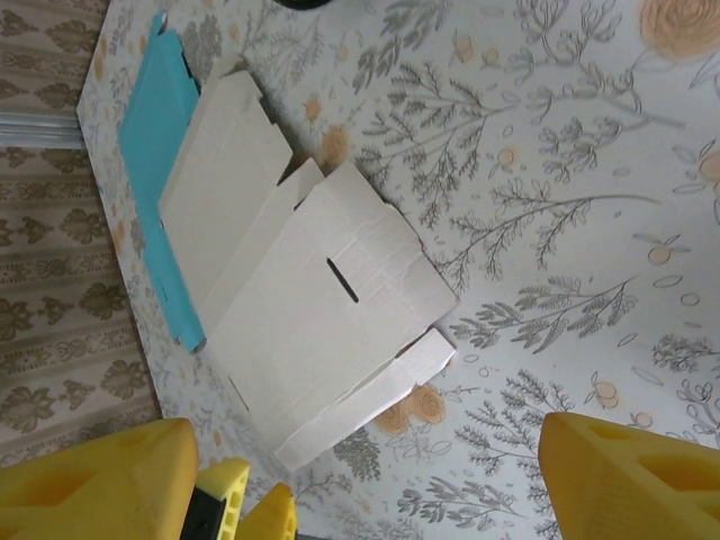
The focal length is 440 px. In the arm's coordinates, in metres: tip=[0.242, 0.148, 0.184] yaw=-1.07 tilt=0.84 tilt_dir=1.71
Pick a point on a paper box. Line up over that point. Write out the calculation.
Paper box: at (318, 295)
Spot straight below the gripper: (622, 296)
Offset right in the image ≈ -0.193 m
Offset up in the image ≈ -0.024 m
Image right, in the arm's axes = (cos(yaw), sin(yaw)) = (cos(-1.07), sin(-1.07)) = (0.480, -0.877)
Image up, in the arm's axes = (-sin(yaw), cos(yaw)) = (0.877, 0.480)
Move = offset right · image right + offset up · image up = -0.193 · (0.480, -0.877) + (-0.024) · (0.877, 0.480) = (-0.114, 0.158) m
New position = tip + move = (0.242, 0.148) + (-0.114, 0.158) = (0.128, 0.306) m
Length of the move = √((-0.114)² + 0.158²) = 0.195 m
Lined up already (within 0.02 m)? 0.195 ≥ 0.02, so no
